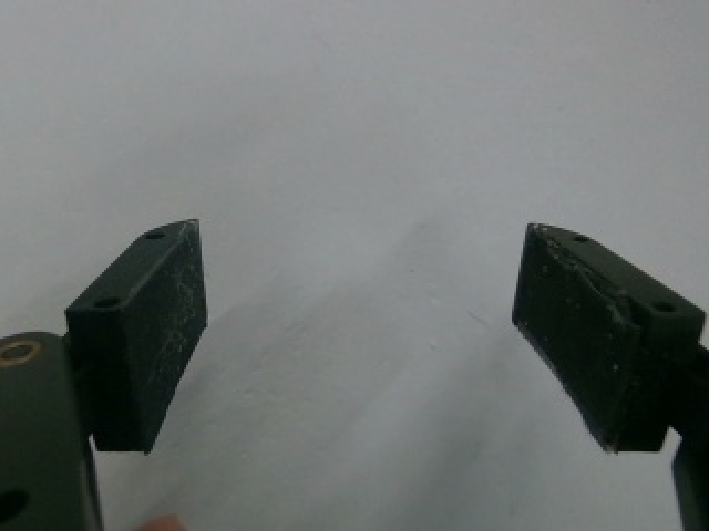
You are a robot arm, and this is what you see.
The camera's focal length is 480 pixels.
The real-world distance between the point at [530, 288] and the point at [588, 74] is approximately 11.6 cm.
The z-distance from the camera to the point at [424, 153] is 15.3 cm.
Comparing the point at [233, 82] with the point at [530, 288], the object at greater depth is the point at [233, 82].
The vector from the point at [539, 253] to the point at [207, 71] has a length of 11.9 cm.
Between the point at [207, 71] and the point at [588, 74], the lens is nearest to the point at [207, 71].
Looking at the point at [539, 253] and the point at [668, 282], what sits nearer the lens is the point at [539, 253].
